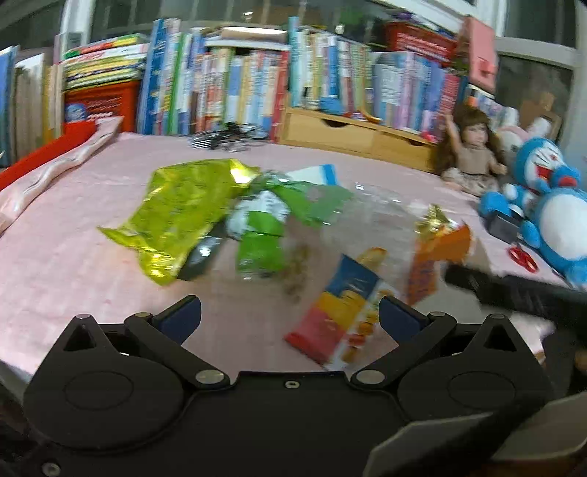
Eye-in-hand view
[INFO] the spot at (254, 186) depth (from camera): 25.6 cm
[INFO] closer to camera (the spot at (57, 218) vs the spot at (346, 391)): the spot at (346, 391)
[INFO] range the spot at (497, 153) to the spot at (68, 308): 87.5 cm
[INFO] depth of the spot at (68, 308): 16.1 cm
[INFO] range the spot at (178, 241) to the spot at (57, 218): 20.5 cm
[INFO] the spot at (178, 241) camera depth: 20.7 cm
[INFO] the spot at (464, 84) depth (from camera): 60.3 cm
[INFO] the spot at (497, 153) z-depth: 55.7 cm
